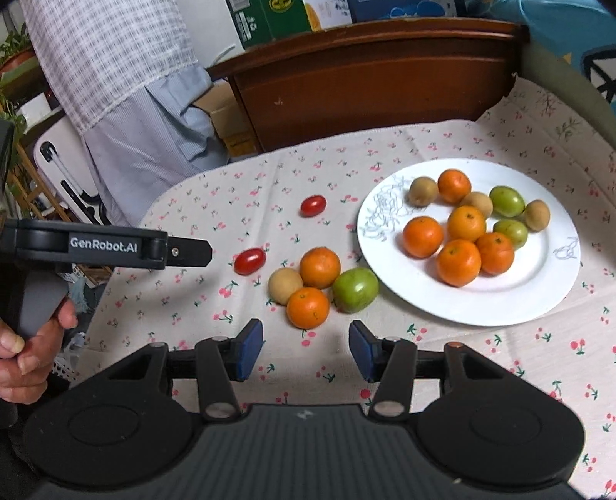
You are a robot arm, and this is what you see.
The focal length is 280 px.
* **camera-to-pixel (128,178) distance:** 59.4 cm.
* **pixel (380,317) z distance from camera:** 19.3 cm.
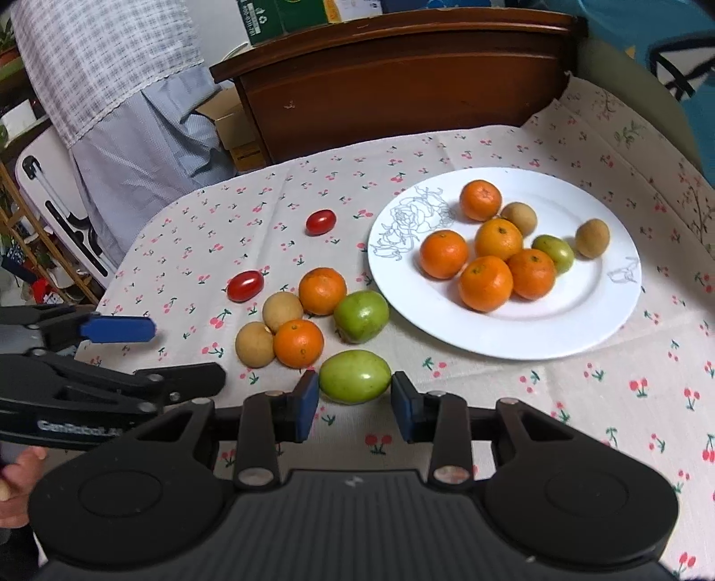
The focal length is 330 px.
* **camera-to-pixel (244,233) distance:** 32.2 cm.
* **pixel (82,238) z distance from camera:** 66.1 cm.
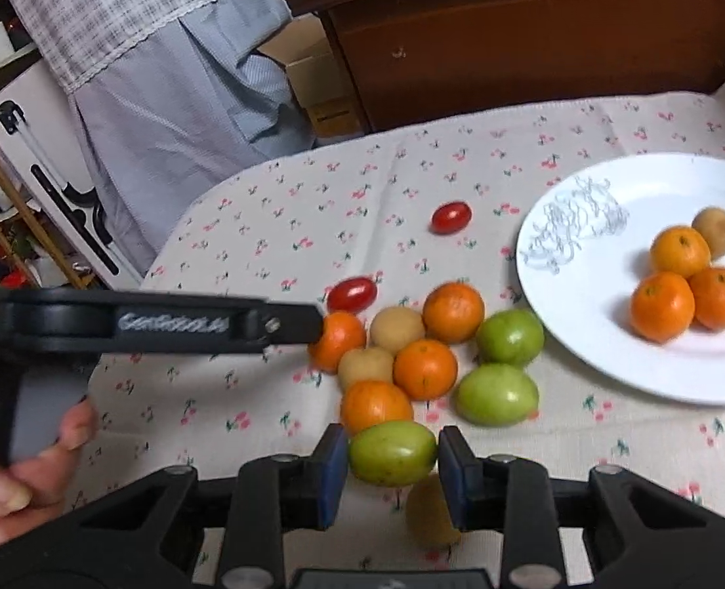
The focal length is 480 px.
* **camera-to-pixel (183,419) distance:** 28.0 cm.
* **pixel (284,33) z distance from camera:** 71.1 cm.
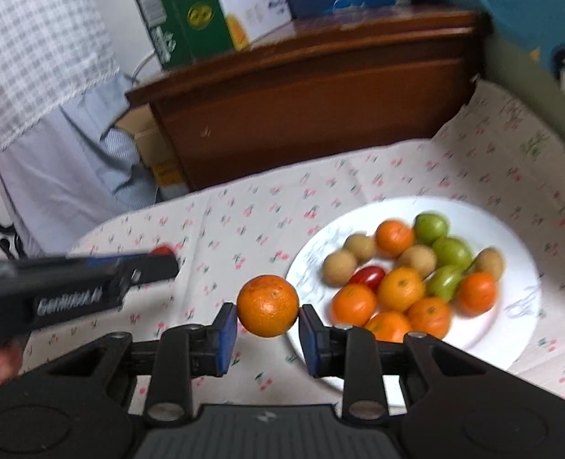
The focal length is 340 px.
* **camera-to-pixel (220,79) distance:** 39.5 cm.
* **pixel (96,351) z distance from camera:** 7.6 cm.
